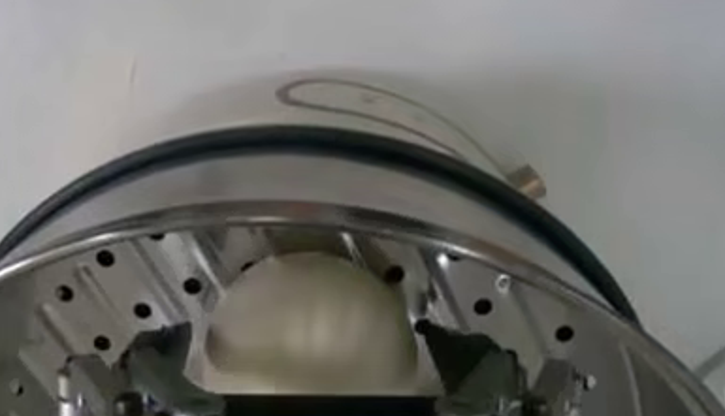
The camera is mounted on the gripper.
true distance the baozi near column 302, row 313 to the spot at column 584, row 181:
23 centimetres
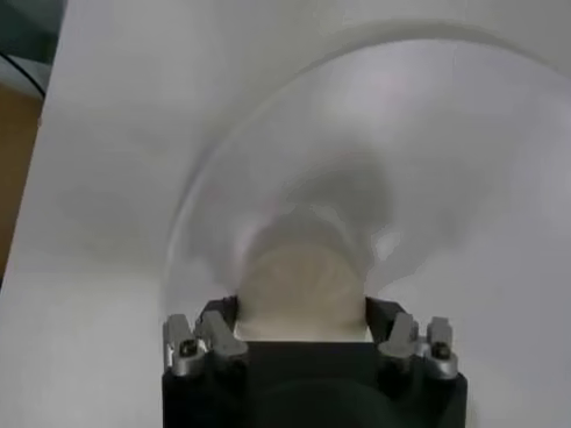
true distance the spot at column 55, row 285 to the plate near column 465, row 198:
27 centimetres
